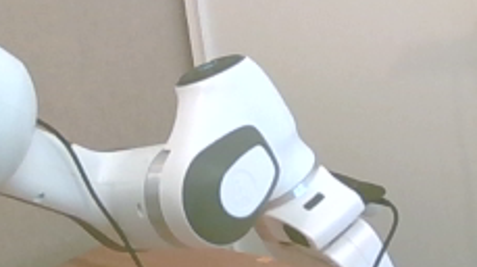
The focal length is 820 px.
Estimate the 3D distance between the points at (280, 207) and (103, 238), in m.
0.167
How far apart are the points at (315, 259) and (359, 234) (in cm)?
7.9
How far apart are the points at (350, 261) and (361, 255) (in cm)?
1.2
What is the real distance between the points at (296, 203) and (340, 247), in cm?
5.8
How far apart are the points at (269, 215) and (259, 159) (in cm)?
8.3
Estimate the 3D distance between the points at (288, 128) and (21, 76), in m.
0.274
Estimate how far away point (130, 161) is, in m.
0.736
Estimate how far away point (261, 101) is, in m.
0.731
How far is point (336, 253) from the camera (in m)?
0.731
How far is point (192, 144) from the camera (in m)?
0.688
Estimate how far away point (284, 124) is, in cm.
74.7
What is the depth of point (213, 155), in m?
0.676
